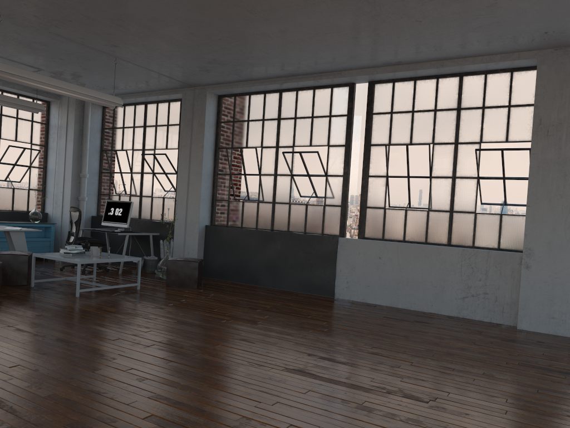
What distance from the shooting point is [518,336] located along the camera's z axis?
5.43m

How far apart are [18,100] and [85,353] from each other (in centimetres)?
547

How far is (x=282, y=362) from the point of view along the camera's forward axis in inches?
154

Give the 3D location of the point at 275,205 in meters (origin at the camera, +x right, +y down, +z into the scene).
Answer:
(-0.15, -0.36, 7.98)

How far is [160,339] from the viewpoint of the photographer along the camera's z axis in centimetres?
435

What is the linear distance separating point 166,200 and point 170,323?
4.65m

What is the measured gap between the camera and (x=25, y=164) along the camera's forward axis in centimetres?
970

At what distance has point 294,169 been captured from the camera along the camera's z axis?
7.70 metres

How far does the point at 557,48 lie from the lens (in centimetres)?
563

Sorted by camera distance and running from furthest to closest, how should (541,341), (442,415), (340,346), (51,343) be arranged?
1. (541,341)
2. (340,346)
3. (51,343)
4. (442,415)

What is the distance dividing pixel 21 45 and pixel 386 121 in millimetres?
5192

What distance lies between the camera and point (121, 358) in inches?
148

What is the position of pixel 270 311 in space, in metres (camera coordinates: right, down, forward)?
(-0.17, 1.00, 5.90)

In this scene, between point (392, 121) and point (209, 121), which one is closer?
point (392, 121)

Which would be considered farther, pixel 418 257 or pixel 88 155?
pixel 88 155

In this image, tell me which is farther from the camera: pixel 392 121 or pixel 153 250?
pixel 153 250

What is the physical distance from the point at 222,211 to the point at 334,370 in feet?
17.0

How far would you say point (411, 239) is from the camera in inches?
268

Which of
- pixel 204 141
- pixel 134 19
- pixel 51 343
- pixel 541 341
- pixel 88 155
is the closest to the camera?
pixel 51 343

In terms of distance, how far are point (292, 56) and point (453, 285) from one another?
3.66 meters

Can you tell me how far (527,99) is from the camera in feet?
19.9

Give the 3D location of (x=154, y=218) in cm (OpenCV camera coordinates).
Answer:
(-249, -18, 941)

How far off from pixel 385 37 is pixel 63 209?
7151mm
